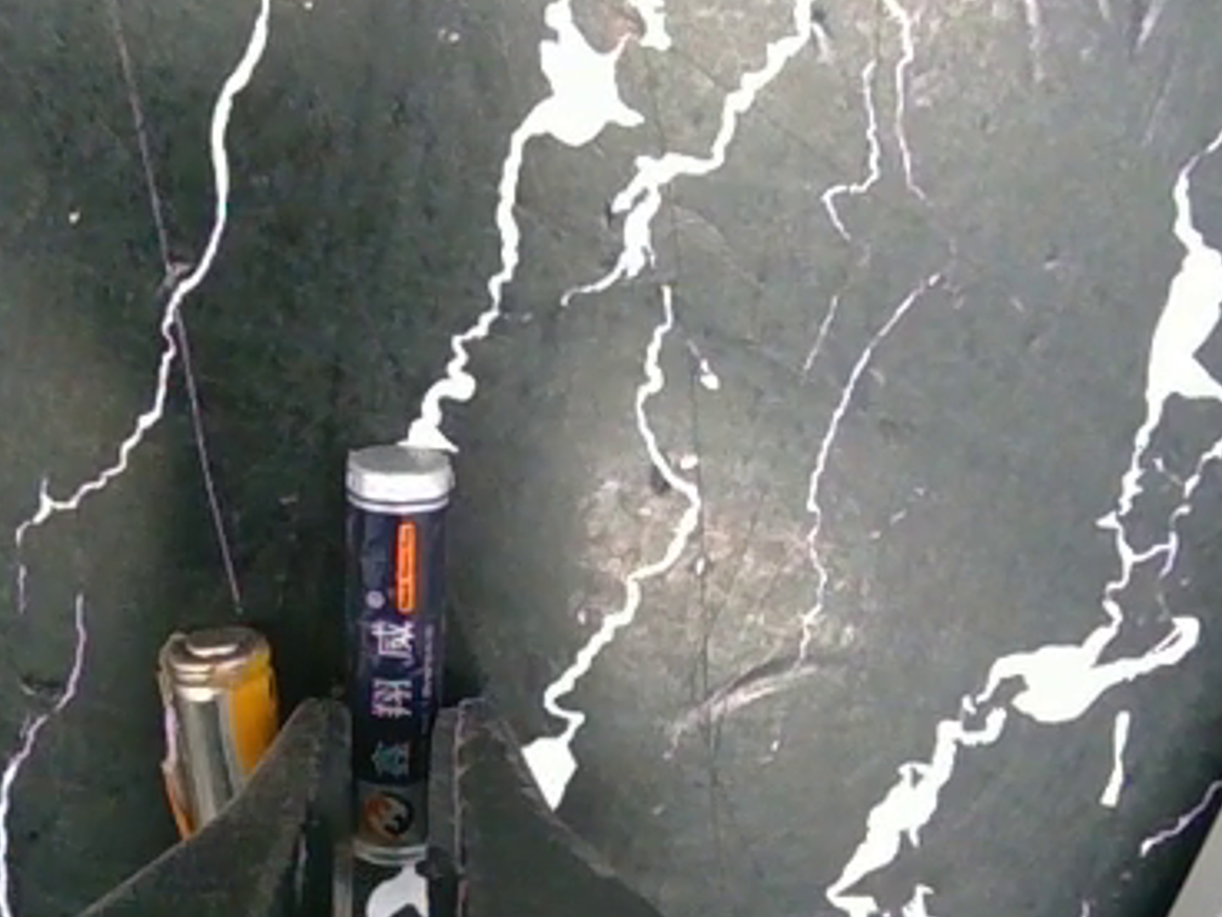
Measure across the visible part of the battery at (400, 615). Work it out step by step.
Actual size ≈ 4.3 cm
Edge pixels: (400, 446), (400, 858)
Size in pixels = 858 − 446 = 412 px
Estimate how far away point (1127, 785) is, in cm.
16.0
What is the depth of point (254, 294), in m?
0.136
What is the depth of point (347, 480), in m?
0.143
